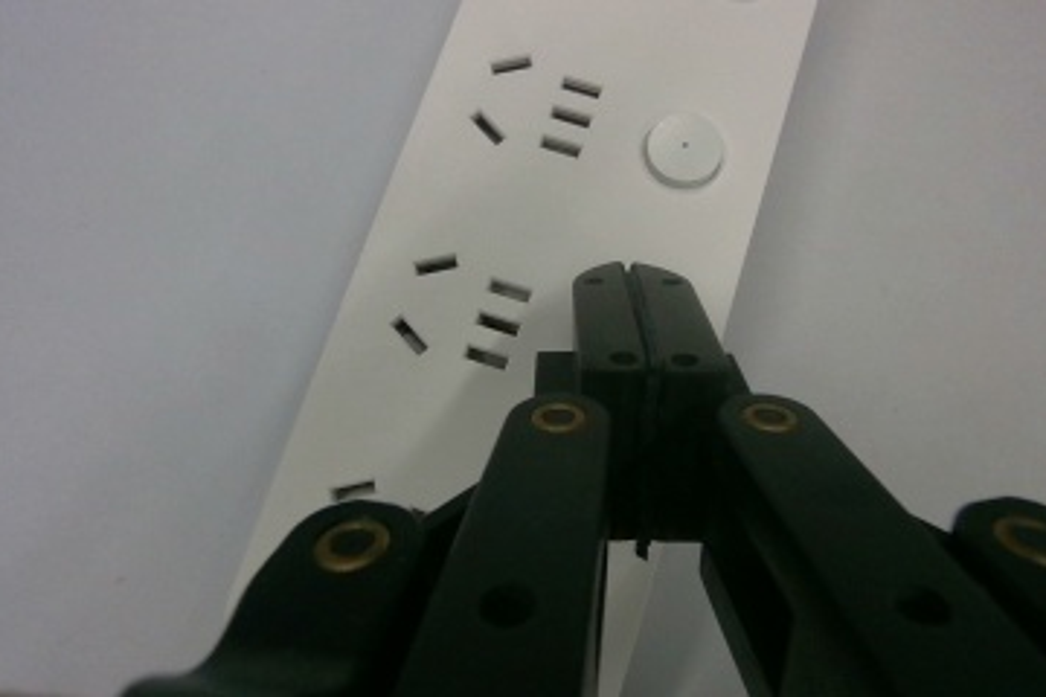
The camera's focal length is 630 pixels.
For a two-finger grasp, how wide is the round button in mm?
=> About 15 mm
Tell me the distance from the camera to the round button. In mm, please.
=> About 117 mm
